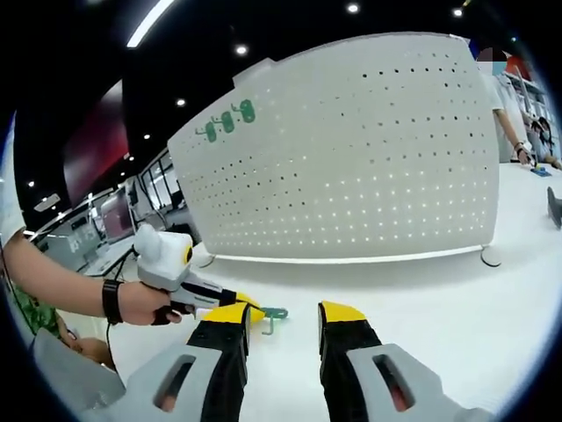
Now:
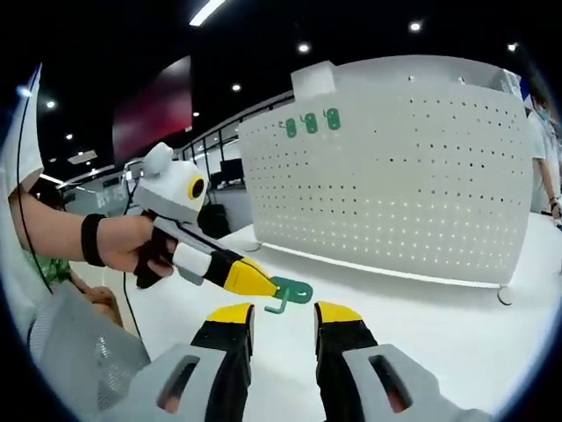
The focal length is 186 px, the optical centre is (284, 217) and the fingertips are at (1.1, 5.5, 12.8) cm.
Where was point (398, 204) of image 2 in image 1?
[350, 182]
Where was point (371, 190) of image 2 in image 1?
[315, 174]
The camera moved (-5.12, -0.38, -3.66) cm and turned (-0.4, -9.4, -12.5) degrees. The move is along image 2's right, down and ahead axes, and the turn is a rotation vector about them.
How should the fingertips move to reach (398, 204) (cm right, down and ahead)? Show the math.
Match in image 1: (350, 182)
Lens distortion: too large to triangulate
Depth by eye: about 29.1 cm
Right of the camera: about 20.7 cm
Down from the camera: about -2.4 cm
From the fingertips = (right, down, depth) - fingertips = (20.7, -2.4, 29.1) - (1.1, 5.5, 12.8) = (19.6, -7.9, 16.3) cm
Would the fingertips close on that exact spot? no
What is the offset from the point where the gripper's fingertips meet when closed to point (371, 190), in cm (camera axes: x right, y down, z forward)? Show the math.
Match in image 1: (315, 174)
Lens distortion: too large to triangulate
Depth by eye: about 31.8 cm
Right of the camera: about 16.2 cm
Down from the camera: about -5.1 cm
From the fingertips = (right, down, depth) - fingertips = (16.2, -5.1, 31.8) - (1.1, 5.5, 12.8) = (15.1, -10.6, 19.0) cm
Would the fingertips close on that exact spot? no
